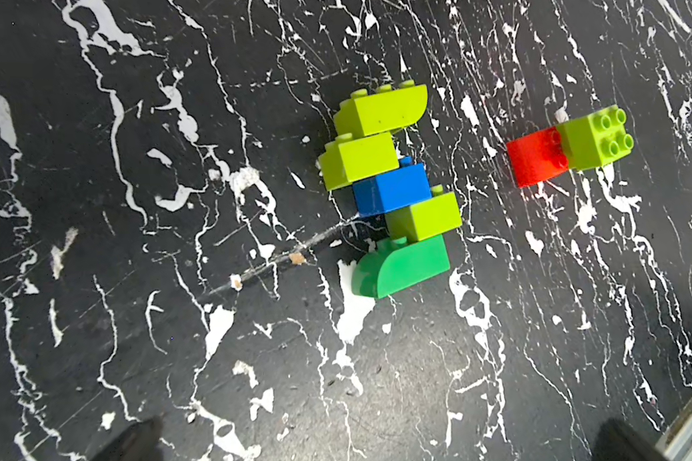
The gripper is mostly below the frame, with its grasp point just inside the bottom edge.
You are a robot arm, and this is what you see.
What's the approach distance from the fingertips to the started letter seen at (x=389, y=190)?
5.7in.
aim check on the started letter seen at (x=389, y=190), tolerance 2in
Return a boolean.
True
